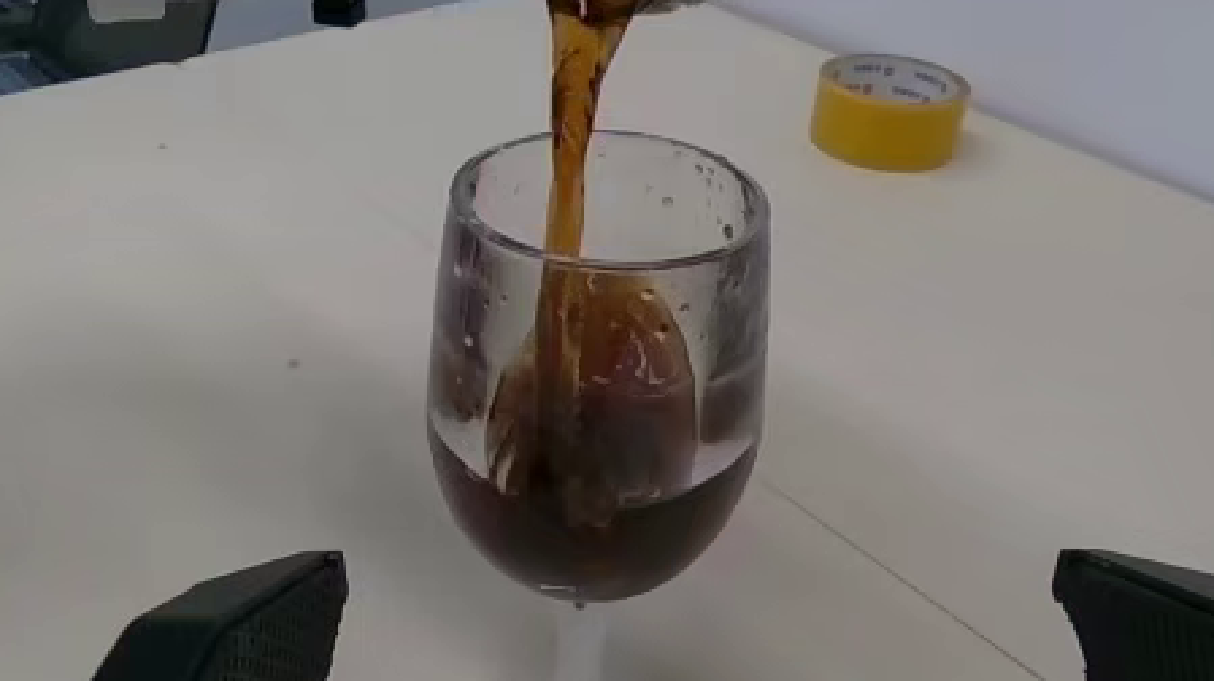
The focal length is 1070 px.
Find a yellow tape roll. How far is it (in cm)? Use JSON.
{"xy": [885, 109], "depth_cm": 62.2}
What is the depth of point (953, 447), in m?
0.430
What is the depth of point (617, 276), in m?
0.178
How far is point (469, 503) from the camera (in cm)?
21.4
